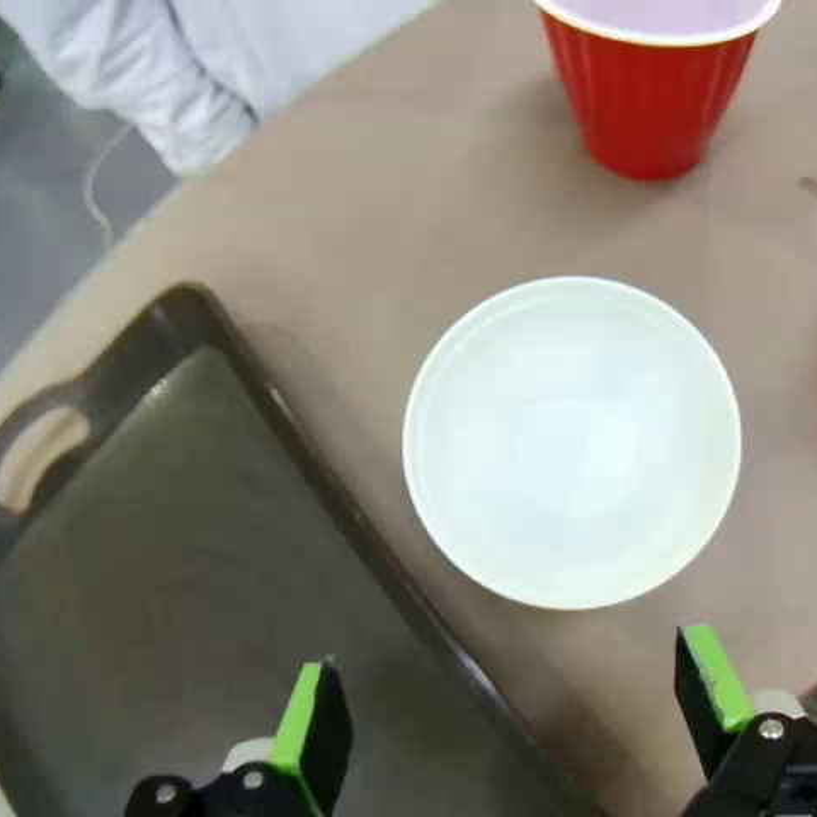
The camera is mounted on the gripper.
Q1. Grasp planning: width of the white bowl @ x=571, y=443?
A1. 11.1 cm

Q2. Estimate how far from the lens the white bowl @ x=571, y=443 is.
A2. 20.6 cm

